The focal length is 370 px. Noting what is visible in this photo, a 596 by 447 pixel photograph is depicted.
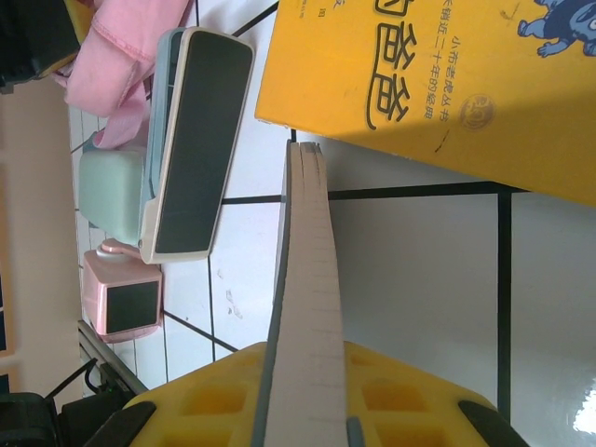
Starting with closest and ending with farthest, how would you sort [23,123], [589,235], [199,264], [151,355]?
1. [589,235]
2. [199,264]
3. [151,355]
4. [23,123]

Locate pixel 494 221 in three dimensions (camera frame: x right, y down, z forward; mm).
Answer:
(63, -2, 116)

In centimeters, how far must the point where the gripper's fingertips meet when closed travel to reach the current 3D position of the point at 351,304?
7.5

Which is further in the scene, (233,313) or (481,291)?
(233,313)

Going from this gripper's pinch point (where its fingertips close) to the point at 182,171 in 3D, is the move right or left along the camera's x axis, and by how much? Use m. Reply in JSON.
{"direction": "left", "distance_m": 0.070}

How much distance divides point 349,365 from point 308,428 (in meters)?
0.03

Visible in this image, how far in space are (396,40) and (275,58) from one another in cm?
6.2

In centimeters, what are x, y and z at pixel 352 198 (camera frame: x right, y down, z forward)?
(2.4, -1.3, 16.1)

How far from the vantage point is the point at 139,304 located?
32.6cm

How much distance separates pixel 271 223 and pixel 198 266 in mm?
102

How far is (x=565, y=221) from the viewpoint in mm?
102

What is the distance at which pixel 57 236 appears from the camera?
2.163 feet

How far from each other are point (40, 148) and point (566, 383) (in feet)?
2.55

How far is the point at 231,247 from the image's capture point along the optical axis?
0.24 m

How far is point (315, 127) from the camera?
5.81 inches

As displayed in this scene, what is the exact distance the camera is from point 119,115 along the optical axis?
314mm

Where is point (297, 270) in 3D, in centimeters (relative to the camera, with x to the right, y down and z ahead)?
(0.0, 0.9, 8.0)

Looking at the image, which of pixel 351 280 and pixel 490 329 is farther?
pixel 351 280

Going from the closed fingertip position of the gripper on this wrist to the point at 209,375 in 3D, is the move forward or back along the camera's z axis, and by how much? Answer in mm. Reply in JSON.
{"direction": "back", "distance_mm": 21}

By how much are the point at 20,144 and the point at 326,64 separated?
0.69m

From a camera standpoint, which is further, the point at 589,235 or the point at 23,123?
the point at 23,123

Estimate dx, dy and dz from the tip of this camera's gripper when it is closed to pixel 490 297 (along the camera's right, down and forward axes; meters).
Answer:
(0.061, -0.012, 0.026)

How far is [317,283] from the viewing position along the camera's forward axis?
7.6 cm

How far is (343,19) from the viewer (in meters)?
0.14

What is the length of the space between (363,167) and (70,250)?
2.250ft

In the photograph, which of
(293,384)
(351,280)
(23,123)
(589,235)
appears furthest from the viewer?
(23,123)

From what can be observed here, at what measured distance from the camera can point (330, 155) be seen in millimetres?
169
